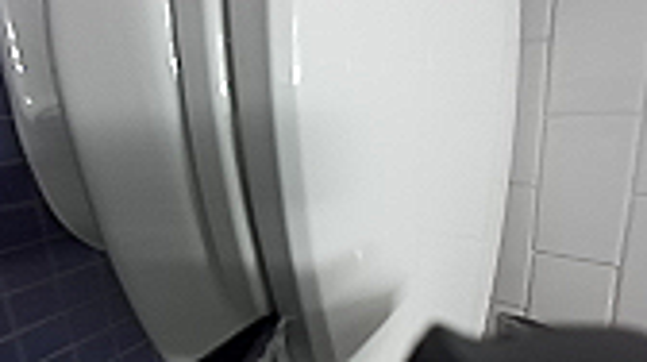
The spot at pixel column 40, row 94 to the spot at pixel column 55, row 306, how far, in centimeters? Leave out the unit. 27.8
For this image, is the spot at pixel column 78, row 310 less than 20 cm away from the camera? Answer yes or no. No
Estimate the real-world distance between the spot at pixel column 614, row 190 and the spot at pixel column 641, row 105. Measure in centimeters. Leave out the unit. 8.6
